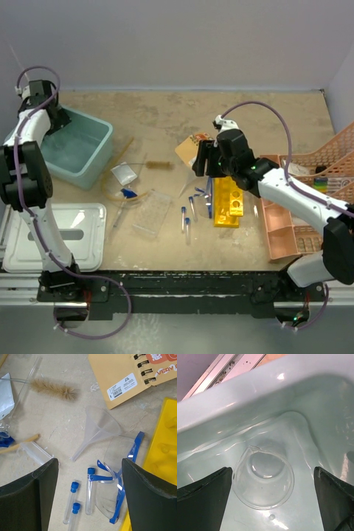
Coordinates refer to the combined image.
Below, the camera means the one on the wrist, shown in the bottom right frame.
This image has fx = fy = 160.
What forward advance puts the fingertips level with the small pouring lip @ (251, 449)?
Approx. 5.4 centimeters.
You're trying to reach the pale teal plastic tub @ (350, 401). Move left or right?
Right.
What lateral correction lines the TCP up with the small pouring lip @ (251, 449)?
Left 3.1 centimeters.
